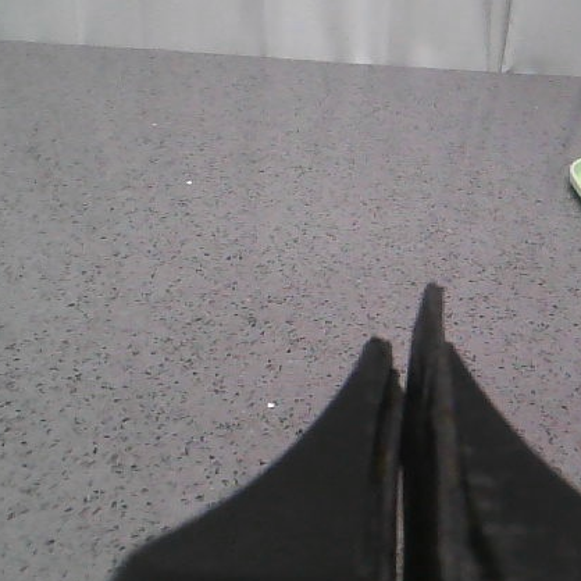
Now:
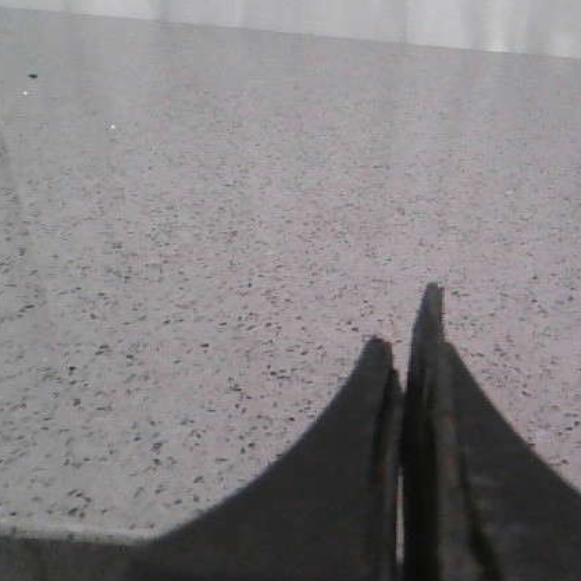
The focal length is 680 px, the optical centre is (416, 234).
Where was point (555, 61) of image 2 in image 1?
[417, 73]
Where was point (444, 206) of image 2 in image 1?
[291, 307]
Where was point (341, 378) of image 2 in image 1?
hidden
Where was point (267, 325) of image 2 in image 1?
[107, 502]
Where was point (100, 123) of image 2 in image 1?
out of view
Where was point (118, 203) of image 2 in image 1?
out of view
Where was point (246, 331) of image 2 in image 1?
[86, 513]
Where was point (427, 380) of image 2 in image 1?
on the gripper
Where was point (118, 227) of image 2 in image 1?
out of view
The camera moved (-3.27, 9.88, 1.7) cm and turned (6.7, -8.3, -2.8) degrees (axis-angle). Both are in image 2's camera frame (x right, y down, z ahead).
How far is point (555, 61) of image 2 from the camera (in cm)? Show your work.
Same point in image 1: (417, 73)
Lens distortion: small
Without the rotation = (417, 73) rotated by (-6.7, 8.3, 2.8) degrees = (521, 156)
Shift in y = 156 - 61 = 95 px
Pixels from centre = 156 - 234 = -78 px
Depth = (focal length × move down - pixels from centre × move ahead) / shift = (680 × 9.88 - (-78) × 1.7) / 95 = (6718.4 - (-132.6)) / 95 = 6851 / 95 = 72.1 cm
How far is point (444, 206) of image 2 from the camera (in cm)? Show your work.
Same point in image 1: (291, 307)
Lens distortion: small
Without the rotation = (291, 307) rotated by (-6.7, 8.3, 2.8) degrees = (384, 383)
Shift in y = 383 - 206 = 177 px
Pixels from centre = 383 - 234 = 149 px
Depth = (focal length × move down - pixels from centre × move ahead) / shift = (680 × 9.88 - 149 × 1.7) / 177 = (6718.4 - 253.3) / 177 = 6465.1 / 177 = 36.5 cm
